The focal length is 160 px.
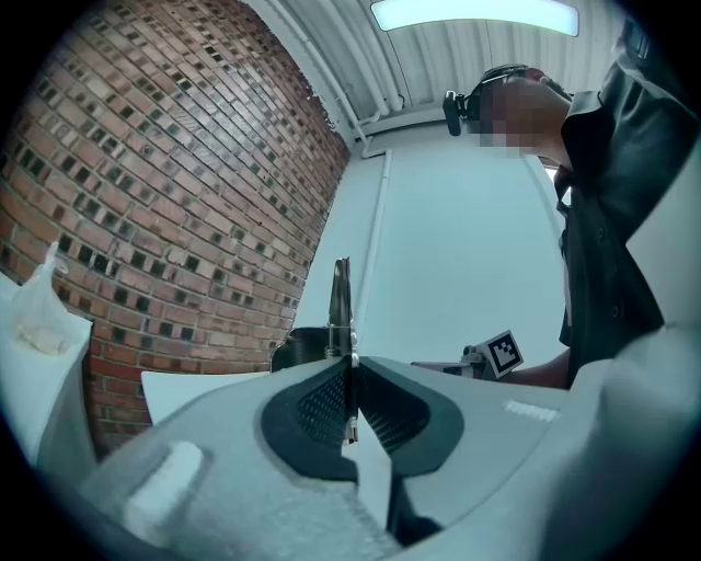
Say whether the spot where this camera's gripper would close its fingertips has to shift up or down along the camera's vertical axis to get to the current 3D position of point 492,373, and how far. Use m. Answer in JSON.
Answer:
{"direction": "down", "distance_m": 0.092}

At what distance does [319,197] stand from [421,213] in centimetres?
63.0

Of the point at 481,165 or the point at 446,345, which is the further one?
the point at 481,165

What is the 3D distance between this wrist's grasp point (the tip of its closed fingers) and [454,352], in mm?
585

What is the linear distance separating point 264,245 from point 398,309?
65.3cm

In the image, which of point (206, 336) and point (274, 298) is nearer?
point (206, 336)

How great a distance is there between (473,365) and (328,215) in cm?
110.2

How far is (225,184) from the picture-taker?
1.626 feet

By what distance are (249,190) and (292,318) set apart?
67.2 centimetres

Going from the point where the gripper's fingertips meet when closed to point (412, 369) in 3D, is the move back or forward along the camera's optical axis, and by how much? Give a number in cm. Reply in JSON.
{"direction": "back", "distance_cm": 2.4}

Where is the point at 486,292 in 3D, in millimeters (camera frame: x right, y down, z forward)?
(510, 59, 528)

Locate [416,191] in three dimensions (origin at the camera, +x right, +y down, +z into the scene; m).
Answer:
(0.367, -0.491, 0.856)

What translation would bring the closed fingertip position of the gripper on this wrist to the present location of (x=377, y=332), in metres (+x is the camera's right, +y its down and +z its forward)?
(0.095, 0.183, 0.562)

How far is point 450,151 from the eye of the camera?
862 mm

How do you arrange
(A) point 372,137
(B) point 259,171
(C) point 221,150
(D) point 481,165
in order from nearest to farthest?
(C) point 221,150
(B) point 259,171
(D) point 481,165
(A) point 372,137

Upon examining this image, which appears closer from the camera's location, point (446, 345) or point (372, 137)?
point (446, 345)

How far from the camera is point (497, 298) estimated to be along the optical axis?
19.67 inches

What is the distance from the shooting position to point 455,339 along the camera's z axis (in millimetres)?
531

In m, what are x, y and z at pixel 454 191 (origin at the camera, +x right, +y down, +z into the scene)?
(0.543, -0.459, 0.751)

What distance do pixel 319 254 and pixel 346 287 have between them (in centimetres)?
89.0

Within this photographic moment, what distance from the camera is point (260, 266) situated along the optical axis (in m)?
0.68

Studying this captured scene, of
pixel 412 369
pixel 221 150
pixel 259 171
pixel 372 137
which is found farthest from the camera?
pixel 372 137

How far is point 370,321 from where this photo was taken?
0.70 m

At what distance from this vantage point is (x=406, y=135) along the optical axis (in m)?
1.12

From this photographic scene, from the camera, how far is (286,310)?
0.83m

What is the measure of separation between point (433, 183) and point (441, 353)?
881 mm

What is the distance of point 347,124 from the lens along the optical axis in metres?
1.20
